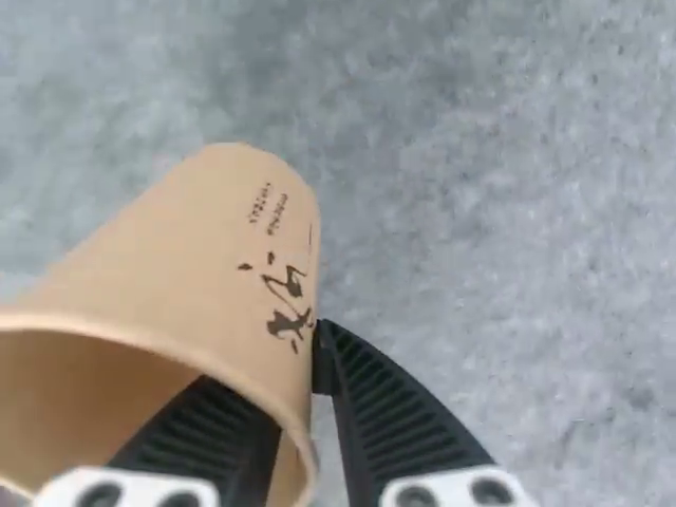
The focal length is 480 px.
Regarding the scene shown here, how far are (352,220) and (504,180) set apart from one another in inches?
2.68

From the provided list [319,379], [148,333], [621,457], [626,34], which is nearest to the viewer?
[148,333]

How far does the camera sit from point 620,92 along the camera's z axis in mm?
199

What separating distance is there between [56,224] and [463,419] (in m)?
0.21

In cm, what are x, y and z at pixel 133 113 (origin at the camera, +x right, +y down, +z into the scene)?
(-8.3, -5.6, 20.0)

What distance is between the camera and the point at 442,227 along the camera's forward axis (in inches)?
8.44

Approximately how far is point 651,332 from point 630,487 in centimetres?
9.0

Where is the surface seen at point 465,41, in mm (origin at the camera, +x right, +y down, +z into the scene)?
(52, -83, 193)

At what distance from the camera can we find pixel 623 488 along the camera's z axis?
25.3 cm

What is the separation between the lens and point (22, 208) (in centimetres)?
21.1

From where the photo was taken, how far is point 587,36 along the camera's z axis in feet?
0.63

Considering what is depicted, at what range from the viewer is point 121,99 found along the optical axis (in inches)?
7.80

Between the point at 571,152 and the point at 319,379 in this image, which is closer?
the point at 319,379

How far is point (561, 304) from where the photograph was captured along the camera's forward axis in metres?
0.23

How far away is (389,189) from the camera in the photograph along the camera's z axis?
0.687ft

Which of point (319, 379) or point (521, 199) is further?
point (521, 199)

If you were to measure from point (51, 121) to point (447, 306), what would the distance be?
19.0cm

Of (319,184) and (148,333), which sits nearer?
(148,333)

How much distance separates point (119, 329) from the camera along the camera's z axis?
0.08 meters

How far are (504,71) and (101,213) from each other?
0.594ft

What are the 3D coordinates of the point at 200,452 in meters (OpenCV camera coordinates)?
(-0.023, 0.036, 0.084)

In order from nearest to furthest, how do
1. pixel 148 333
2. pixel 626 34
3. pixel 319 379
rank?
pixel 148 333, pixel 319 379, pixel 626 34

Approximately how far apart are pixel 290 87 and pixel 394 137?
4.8 cm
